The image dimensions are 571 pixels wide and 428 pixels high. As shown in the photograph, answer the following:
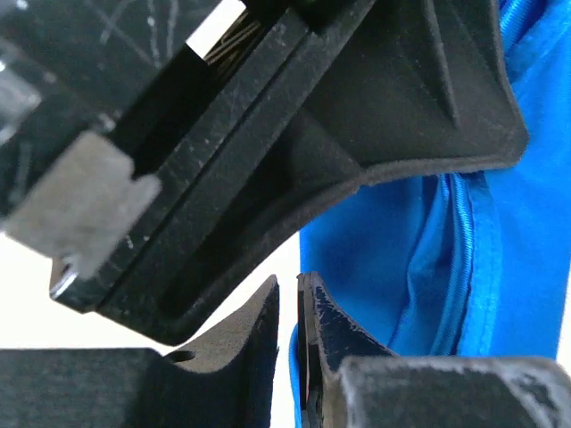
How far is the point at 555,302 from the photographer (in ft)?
0.410

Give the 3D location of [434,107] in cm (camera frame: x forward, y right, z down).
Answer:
(9.1, 3.6, -2.6)

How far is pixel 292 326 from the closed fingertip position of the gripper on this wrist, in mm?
45

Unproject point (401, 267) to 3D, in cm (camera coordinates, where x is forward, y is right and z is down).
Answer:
(14.6, 4.5, 2.1)

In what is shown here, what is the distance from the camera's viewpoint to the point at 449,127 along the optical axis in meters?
0.094

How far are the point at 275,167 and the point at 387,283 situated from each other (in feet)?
0.334

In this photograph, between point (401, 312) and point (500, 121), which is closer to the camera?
point (500, 121)

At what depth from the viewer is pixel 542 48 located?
11.5cm

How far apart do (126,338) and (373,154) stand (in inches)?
8.89

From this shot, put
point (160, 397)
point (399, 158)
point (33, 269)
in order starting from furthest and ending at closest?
1. point (33, 269)
2. point (399, 158)
3. point (160, 397)

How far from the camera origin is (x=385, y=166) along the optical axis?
0.075 metres

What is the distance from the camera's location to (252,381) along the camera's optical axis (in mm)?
80

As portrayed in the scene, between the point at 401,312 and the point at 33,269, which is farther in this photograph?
the point at 33,269

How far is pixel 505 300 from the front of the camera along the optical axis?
12.9 centimetres

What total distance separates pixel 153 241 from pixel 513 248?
0.405 feet

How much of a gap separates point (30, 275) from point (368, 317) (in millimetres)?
262

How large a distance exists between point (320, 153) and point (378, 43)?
33mm

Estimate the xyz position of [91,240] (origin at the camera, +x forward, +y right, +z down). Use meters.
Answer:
(0.045, -0.022, 0.003)

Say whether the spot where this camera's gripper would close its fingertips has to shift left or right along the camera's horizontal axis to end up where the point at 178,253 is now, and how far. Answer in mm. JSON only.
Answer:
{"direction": "left", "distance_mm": 17}

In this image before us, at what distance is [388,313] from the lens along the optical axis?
0.150 m

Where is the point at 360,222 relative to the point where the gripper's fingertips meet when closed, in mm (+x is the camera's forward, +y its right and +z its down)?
(3, 27, -23)

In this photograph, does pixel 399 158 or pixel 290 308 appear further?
pixel 290 308

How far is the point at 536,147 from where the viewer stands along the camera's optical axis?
122 mm

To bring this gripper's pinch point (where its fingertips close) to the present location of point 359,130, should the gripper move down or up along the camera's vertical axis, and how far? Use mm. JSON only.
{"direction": "up", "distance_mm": 44}

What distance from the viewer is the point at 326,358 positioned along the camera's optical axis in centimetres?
7.5

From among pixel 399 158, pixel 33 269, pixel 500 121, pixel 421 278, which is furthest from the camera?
pixel 33 269

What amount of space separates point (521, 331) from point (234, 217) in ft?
0.397
